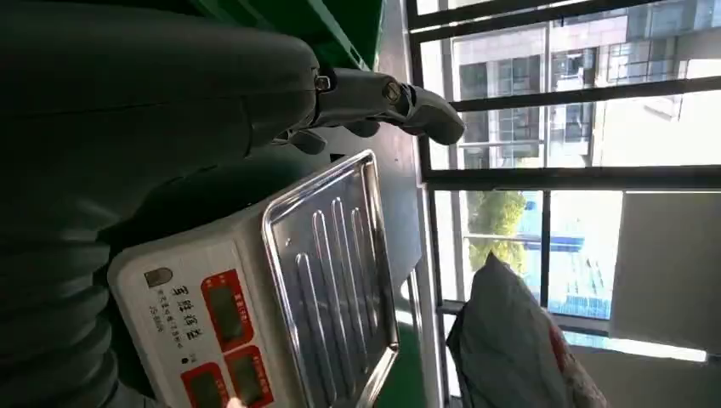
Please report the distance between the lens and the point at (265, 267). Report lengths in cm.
That's 30.8 cm.
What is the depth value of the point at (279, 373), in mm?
Maybe 330 mm.
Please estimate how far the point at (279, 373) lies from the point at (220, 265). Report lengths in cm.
I'd say 12.0 cm.
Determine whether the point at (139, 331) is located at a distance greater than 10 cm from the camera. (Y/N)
Y
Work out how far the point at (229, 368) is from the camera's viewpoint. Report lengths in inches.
Its depth is about 11.9 in.
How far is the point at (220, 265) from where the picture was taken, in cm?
About 28.5 cm.
